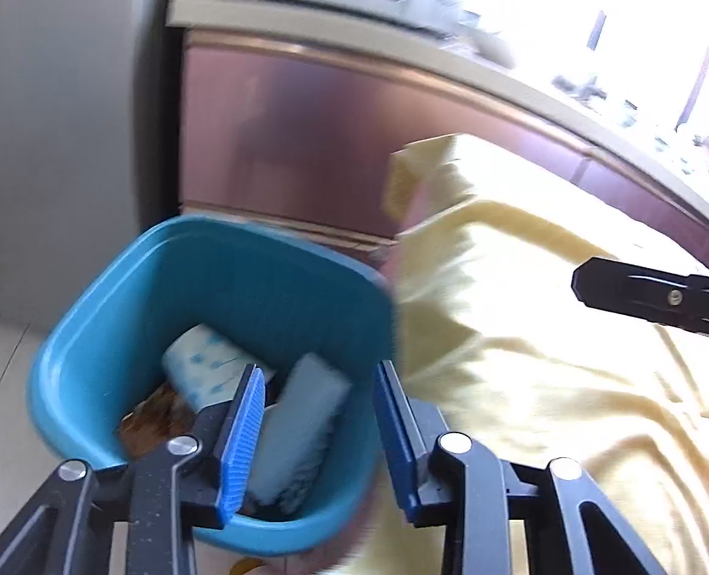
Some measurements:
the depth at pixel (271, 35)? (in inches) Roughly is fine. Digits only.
17
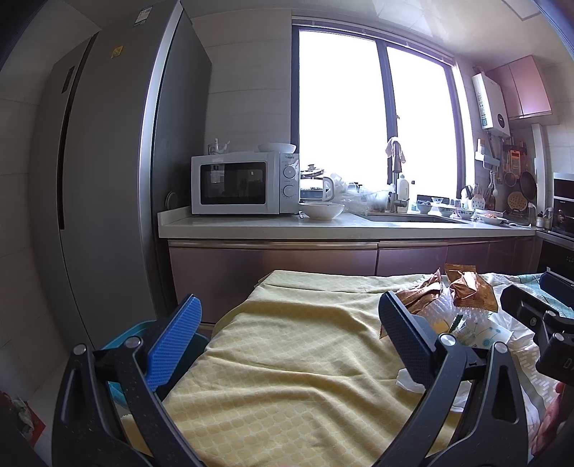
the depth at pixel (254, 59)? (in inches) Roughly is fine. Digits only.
42
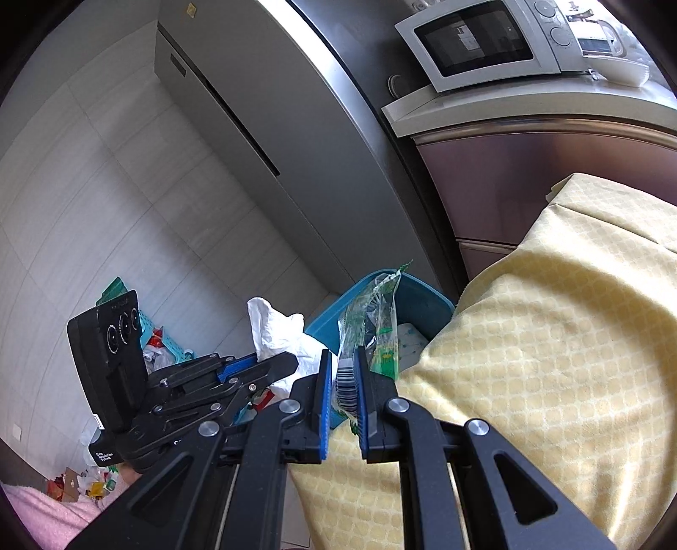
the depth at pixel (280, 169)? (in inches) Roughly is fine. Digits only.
33
